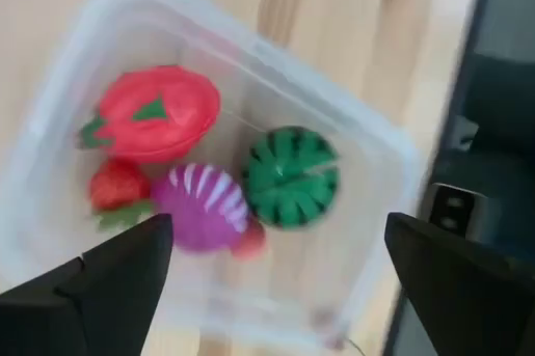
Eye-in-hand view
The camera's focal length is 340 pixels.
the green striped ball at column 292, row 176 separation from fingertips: 0.08m
